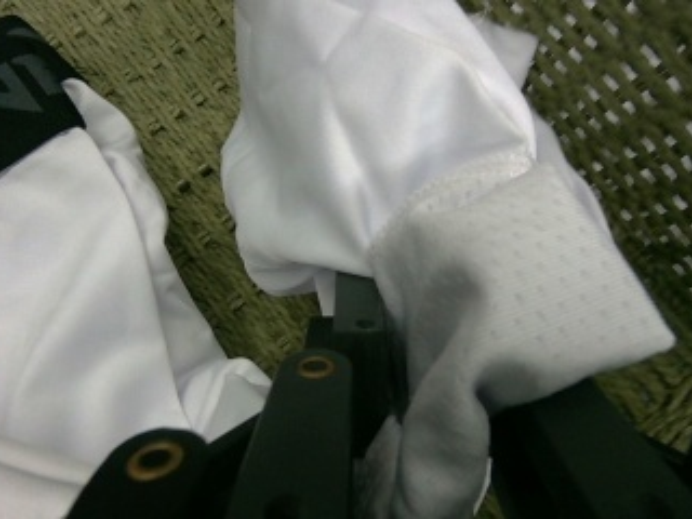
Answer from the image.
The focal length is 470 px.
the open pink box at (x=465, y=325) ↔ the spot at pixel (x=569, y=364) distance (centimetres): not in the image
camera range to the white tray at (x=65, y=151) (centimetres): no white tray in this image
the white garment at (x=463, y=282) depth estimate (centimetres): 7.2
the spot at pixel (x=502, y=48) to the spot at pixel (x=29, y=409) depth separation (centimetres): 4.0
